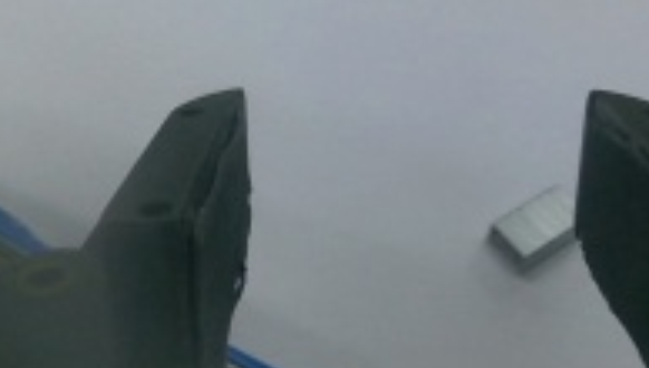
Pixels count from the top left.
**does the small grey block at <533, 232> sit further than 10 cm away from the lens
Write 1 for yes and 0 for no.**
1

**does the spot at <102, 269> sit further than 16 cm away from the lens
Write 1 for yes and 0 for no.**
0

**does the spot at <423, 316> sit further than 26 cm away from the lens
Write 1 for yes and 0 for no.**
0

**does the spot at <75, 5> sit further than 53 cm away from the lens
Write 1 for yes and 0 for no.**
0

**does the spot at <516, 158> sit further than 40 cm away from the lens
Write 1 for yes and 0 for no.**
0

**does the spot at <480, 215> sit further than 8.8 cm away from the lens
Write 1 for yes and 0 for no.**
1

